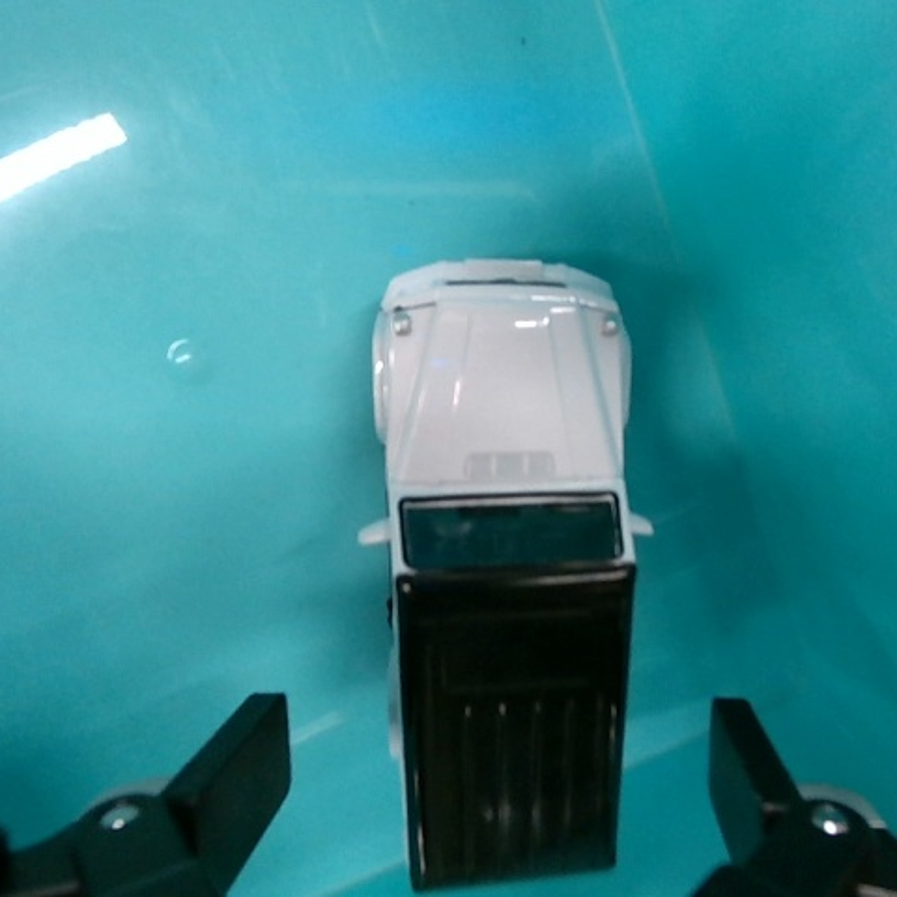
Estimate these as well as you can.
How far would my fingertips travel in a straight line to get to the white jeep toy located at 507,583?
Roughly 5.2 centimetres

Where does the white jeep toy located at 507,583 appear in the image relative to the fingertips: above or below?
Above

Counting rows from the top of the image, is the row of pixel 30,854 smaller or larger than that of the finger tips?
Larger

